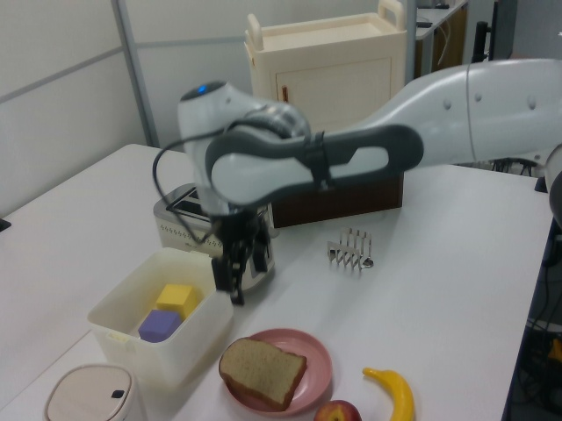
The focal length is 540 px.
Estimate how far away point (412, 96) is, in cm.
58.6
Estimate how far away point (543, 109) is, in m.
0.538
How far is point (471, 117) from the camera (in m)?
0.561
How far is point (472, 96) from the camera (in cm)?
56.0
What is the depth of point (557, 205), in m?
0.545
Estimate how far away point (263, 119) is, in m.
0.665
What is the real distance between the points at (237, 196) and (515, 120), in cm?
31.2
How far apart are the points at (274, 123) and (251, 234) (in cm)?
20.7
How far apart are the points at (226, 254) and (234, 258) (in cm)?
1.3
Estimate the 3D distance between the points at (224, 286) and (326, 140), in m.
0.331
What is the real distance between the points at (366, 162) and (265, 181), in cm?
11.7
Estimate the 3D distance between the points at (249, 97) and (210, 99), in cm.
5.2
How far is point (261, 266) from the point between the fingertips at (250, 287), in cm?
4.4
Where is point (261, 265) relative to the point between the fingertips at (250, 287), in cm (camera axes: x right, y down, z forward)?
1.7, -3.4, 2.4
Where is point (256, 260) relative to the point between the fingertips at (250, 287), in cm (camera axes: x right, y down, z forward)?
0.9, -4.2, 2.3
